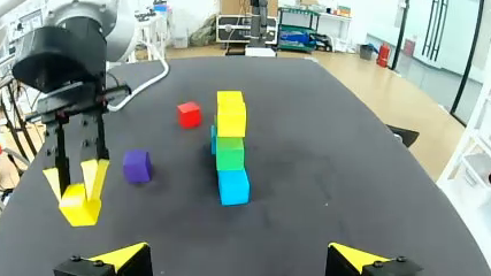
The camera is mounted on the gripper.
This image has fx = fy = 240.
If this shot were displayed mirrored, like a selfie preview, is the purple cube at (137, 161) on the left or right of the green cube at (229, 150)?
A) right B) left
A
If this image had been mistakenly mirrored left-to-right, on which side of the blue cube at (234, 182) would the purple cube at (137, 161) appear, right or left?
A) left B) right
B
